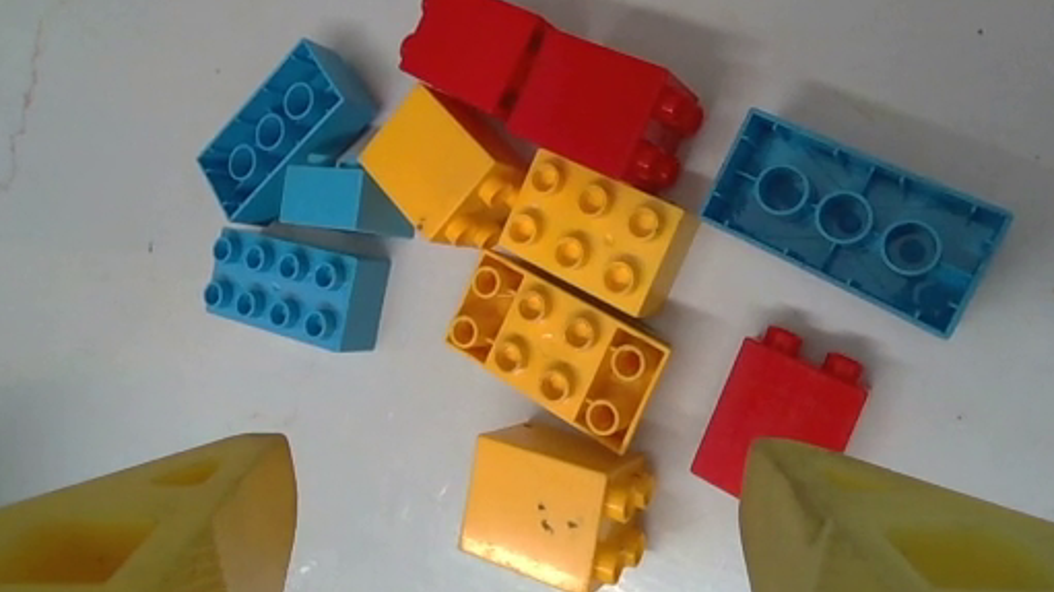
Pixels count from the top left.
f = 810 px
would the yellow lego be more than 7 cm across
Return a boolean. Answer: False
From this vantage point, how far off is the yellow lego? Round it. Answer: That's 21 cm.
